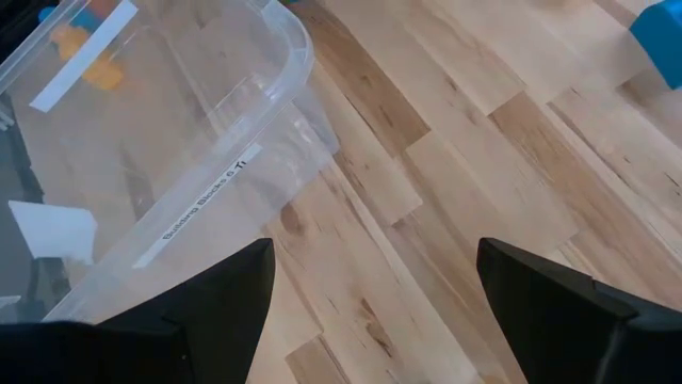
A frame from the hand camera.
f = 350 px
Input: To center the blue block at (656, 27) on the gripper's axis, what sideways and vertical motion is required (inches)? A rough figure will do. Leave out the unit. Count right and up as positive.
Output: [9, 3]
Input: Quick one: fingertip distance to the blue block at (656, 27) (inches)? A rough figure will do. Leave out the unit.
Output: 12
